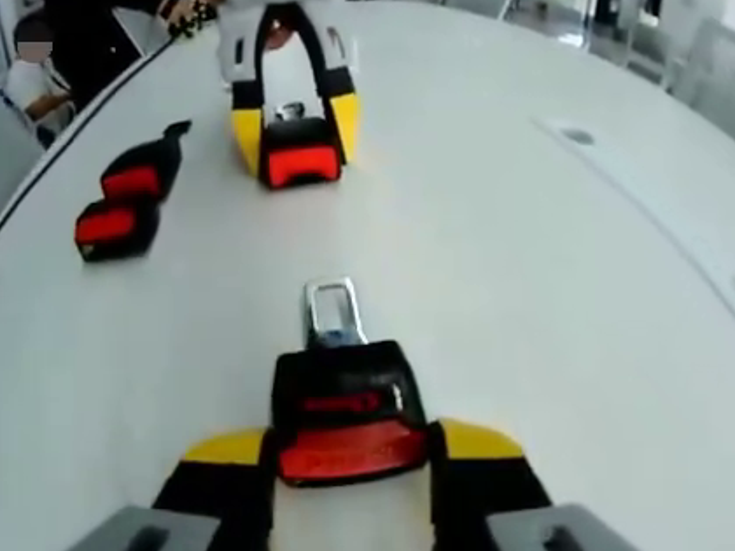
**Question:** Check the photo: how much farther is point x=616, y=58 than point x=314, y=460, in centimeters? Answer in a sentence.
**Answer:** It's 331.3 centimeters deeper.

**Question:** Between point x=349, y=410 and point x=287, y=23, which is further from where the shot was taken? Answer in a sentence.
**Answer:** Point x=287, y=23 is deeper.

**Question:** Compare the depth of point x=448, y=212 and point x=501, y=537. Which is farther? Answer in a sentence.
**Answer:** That's point x=448, y=212.

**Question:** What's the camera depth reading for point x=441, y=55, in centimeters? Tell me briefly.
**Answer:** 51.1 centimeters.

